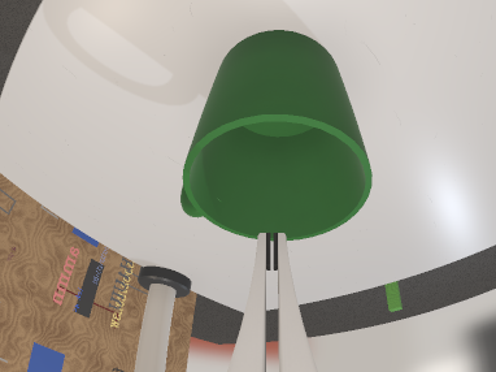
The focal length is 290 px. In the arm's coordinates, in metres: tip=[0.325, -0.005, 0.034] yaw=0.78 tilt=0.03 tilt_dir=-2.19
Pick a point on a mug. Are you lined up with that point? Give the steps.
Mug: pixel (277, 156)
Going straight down, the gripper lands at: (275, 110)
Offset right in the image: about 0.002 m
Offset up in the image: about -0.023 m
Image right, in the arm's axes = (cos(yaw), sin(yaw)) = (cos(0.78), sin(0.78)) = (0.711, 0.703)
Image up, in the arm's axes = (-sin(yaw), cos(yaw)) = (-0.703, 0.711)
Move = offset right * image right + offset up * image up = 0.002 * (0.711, 0.703) + (-0.023) * (-0.703, 0.711) = (0.018, -0.015) m
New position = tip + move = (0.325, -0.005) + (0.018, -0.015) = (0.343, -0.020) m
Distance to move = sqrt(0.018^2 + (-0.015)^2) = 0.023 m
Lined up (within 0.02 m)? 0.023 >= 0.02, so no
